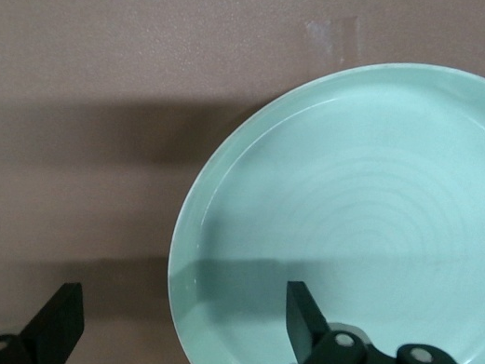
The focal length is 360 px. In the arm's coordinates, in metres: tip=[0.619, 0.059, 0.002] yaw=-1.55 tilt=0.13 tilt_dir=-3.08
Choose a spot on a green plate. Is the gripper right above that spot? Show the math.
Green plate: at (352, 215)
Spot straight below the gripper: (184, 287)
Offset right in the image ~ 0.080 m
Offset up in the image ~ 0.030 m
Image right, in the arm's axes = (cos(yaw), sin(yaw)) = (cos(-1.55), sin(-1.55)) = (0.021, -1.000)
Image up, in the arm's axes = (-sin(yaw), cos(yaw)) = (1.000, 0.021)
Move = offset right * image right + offset up * image up = 0.080 * (0.021, -1.000) + 0.030 * (1.000, 0.021) = (0.032, -0.079) m
Target = tip + move = (0.619, 0.059) + (0.032, -0.079) = (0.651, -0.020) m
Length of the move = sqrt(0.032**2 + (-0.079)**2) = 0.085 m
Lined up (within 0.02 m)? 0.085 >= 0.02, so no
